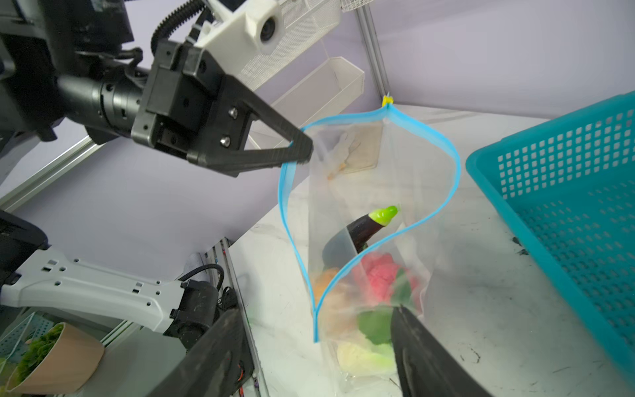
Operator: In gripper coordinates, how is the blue strip located at column 389, row 112 offset from the fingertips, in inches?
Robot: right: 2.8 inches, up: 2.3 inches, forward: 5.7 inches
Operator: What is the projected distance from the fingertips to the teal basket located at column 554, row 177 along the approach direction, in inches?
Robot: about 9.8 inches
Operator: In image terms, is the teal basket located at column 554, row 177 left of the end effector?
Robot: no
